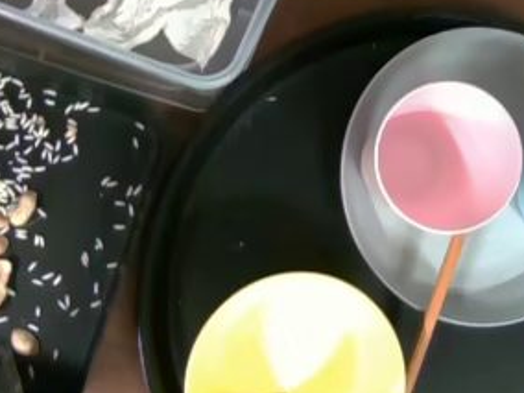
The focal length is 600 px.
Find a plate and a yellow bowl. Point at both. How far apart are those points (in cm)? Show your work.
Plate: at (521, 270), depth ≈ 39.1 cm
Yellow bowl: at (296, 366), depth ≈ 36.3 cm
Offset across the image ≈ 15.5 cm
Depth offset = 39.1 − 36.3 = 2.8 cm
Straight-line distance = √(offset across the image² + depth offset²) = √(15.5² + 2.8²) = 15.8 cm
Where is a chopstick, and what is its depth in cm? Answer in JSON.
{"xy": [438, 294], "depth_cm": 35.7}
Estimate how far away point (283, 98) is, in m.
0.377
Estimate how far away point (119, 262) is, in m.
0.353
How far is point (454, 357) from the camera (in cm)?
38.4
